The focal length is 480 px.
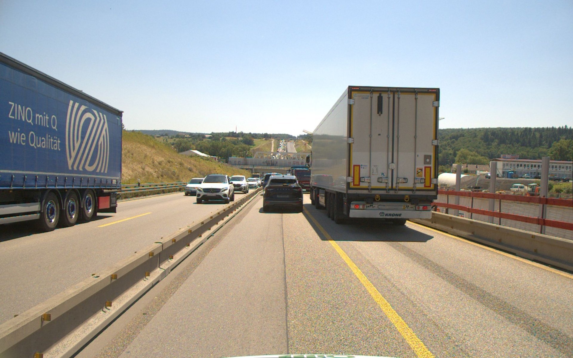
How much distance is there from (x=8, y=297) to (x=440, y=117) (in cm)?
1093

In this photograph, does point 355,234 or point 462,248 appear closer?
point 462,248

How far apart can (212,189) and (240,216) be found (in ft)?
32.1

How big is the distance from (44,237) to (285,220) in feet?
26.0

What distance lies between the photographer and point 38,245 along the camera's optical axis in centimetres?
1038

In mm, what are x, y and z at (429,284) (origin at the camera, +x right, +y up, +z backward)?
(2035, -1530, -7113)

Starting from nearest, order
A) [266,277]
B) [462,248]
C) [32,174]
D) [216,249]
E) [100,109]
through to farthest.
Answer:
1. [266,277]
2. [216,249]
3. [462,248]
4. [32,174]
5. [100,109]

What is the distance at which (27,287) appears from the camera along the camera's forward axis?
21.4 feet

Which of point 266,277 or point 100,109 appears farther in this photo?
point 100,109

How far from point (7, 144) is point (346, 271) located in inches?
314

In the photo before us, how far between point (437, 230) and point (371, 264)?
678 centimetres

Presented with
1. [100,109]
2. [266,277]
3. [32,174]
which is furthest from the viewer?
[100,109]

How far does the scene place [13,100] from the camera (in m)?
10.8

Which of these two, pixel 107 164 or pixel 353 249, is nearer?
pixel 353 249

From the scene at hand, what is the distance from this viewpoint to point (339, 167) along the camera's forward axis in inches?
611

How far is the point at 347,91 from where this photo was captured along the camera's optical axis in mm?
13761

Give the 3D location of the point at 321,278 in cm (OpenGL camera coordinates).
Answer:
(46, -148, -732)

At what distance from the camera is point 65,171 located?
13563 mm

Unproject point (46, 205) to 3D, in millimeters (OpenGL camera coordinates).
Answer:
(-6397, -724, -12604)

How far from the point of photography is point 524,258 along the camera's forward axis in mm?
9600

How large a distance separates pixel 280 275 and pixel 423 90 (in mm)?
7434

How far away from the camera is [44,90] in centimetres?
1229

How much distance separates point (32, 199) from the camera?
41.2 feet
